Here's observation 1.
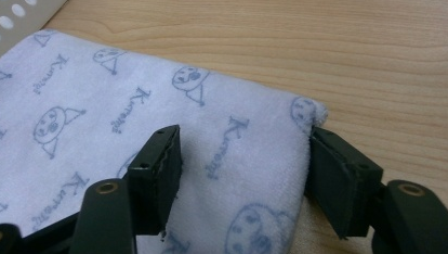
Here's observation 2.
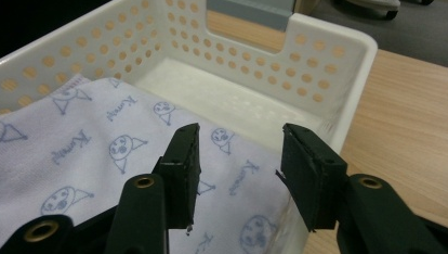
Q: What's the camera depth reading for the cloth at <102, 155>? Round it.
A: Its depth is about 6 inches.
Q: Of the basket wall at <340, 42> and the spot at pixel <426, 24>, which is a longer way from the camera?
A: The farther one is the spot at pixel <426, 24>.
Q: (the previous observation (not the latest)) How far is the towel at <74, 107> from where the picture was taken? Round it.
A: 5 inches from the camera.
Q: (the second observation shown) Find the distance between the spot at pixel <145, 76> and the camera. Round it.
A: The depth is 10 inches.
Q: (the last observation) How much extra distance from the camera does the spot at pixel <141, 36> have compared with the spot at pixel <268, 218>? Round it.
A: Looks like 5 inches.
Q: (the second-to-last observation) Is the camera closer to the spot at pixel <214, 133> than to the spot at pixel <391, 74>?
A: Yes
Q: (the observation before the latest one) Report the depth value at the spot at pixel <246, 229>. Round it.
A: Around 3 inches.
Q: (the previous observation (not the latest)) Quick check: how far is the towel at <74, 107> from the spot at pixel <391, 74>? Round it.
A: approx 6 inches
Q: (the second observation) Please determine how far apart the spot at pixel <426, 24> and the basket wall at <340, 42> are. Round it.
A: I'd say 68 inches.
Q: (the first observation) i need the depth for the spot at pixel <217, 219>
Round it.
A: Looks like 3 inches.
